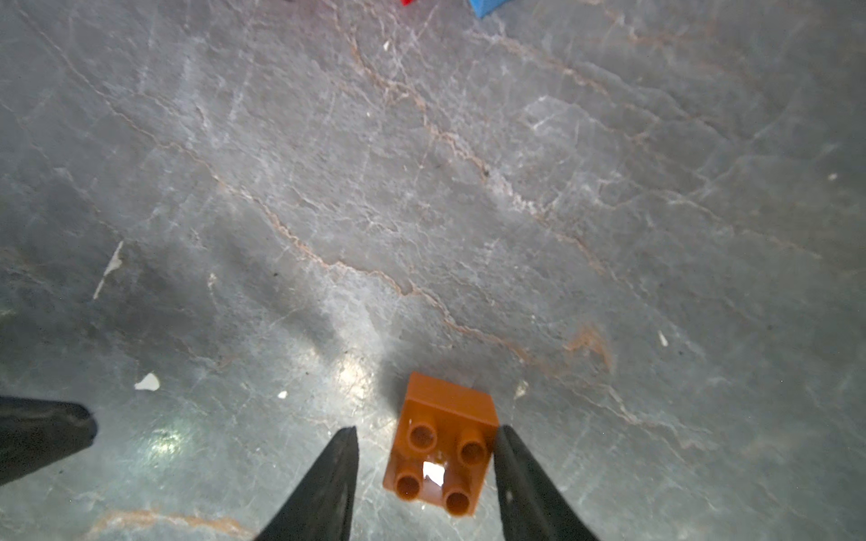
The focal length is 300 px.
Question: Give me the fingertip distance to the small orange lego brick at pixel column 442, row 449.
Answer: 0.6 cm

